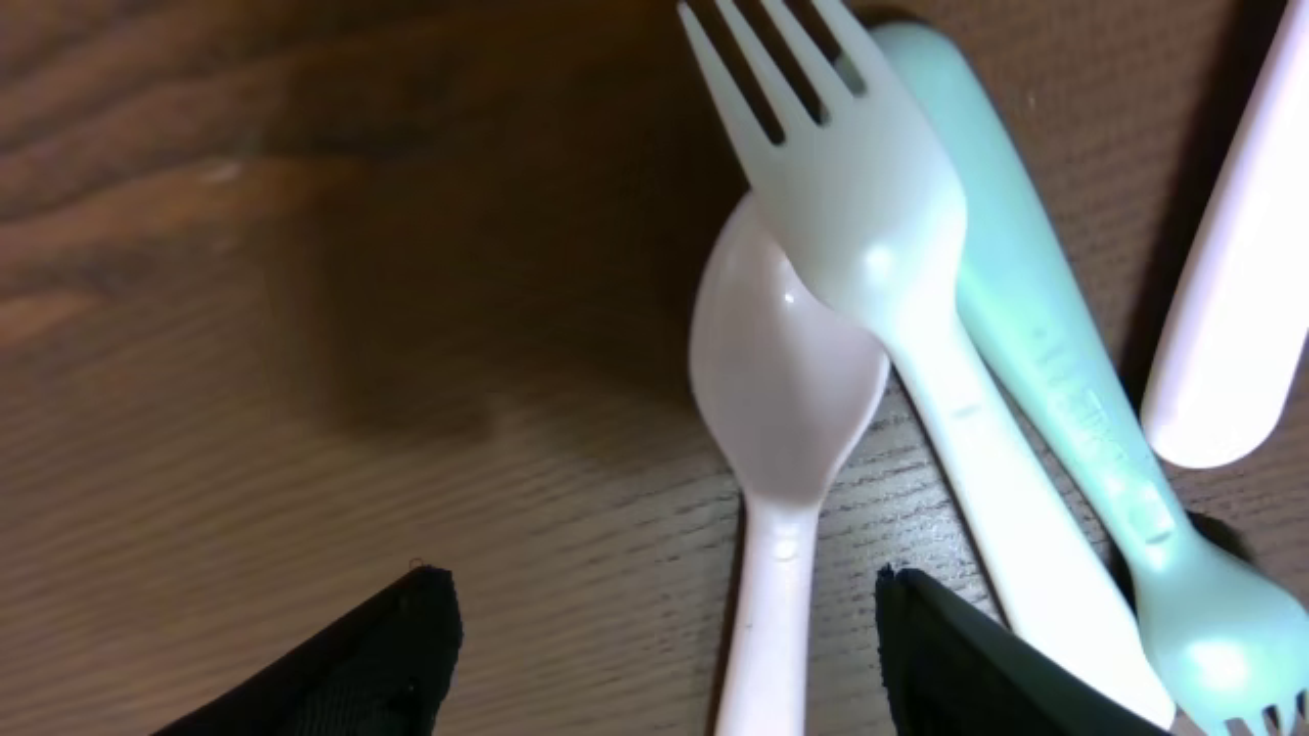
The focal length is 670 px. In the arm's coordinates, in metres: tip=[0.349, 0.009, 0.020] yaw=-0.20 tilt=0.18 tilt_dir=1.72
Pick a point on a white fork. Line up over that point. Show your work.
White fork: pixel (855, 185)
Where the gripper would land: (664, 498)
Error right in the image ≈ 0.026 m
Error up in the image ≈ 0.058 m
Image right, in the arm's axes = (cos(yaw), sin(yaw)) = (cos(-0.20), sin(-0.20)) = (0.980, -0.199)
Image up, in the arm's axes = (-sin(yaw), cos(yaw)) = (0.199, 0.980)
Move = error right · image right + error up · image up = 0.026 · (0.980, -0.199) + 0.058 · (0.199, 0.980) = (0.037, 0.052) m
Goal = tip + move = (0.349, 0.009) + (0.037, 0.052) = (0.386, 0.061) m
Length of the move = √(0.037² + 0.052²) = 0.064 m
Lined up to begin with (within 0.02 m)? 0.064 ≥ 0.02, so no
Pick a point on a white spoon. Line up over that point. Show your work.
White spoon: pixel (788, 364)
Where the gripper would land: (664, 498)
Error right in the image ≈ 0.019 m
Error up in the image ≈ 0.030 m
Image right, in the arm's axes = (cos(yaw), sin(yaw)) = (cos(-0.20), sin(-0.20)) = (0.980, -0.199)
Image up, in the arm's axes = (-sin(yaw), cos(yaw)) = (0.199, 0.980)
Move = error right · image right + error up · image up = 0.019 · (0.980, -0.199) + 0.030 · (0.199, 0.980) = (0.025, 0.026) m
Goal = tip + move = (0.349, 0.009) + (0.025, 0.026) = (0.374, 0.035) m
Length of the move = √(0.025² + 0.026²) = 0.036 m
Lined up to begin with (within 0.02 m)? 0.036 ≥ 0.02, so no
